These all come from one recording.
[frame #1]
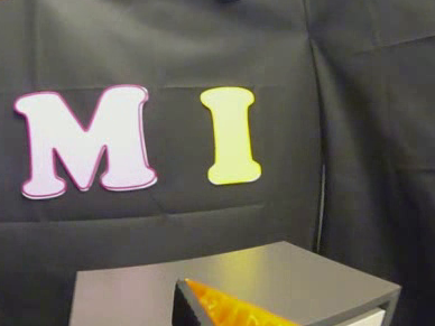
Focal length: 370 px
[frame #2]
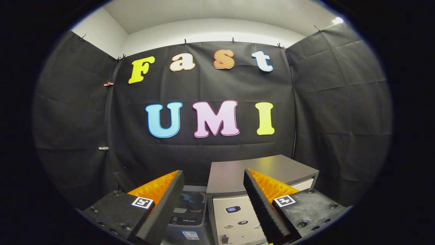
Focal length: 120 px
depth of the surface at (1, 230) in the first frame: 80.3 cm
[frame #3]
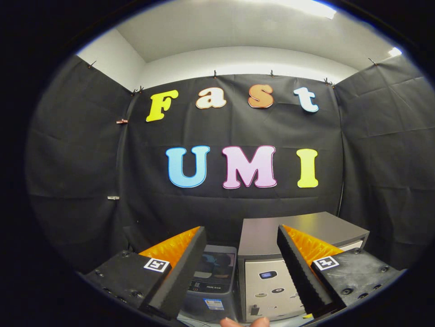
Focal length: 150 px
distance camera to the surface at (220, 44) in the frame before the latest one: 102.0 cm
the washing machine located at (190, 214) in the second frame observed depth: 39.2 cm
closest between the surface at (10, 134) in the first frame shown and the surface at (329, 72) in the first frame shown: the surface at (10, 134) in the first frame shown
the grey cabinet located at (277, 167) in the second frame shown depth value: 40.8 cm
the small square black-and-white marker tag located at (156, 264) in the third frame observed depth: 6.4 cm
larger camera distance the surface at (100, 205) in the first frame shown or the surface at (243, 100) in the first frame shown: the surface at (243, 100) in the first frame shown
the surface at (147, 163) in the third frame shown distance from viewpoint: 106.7 cm
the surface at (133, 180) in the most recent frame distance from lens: 107.3 cm
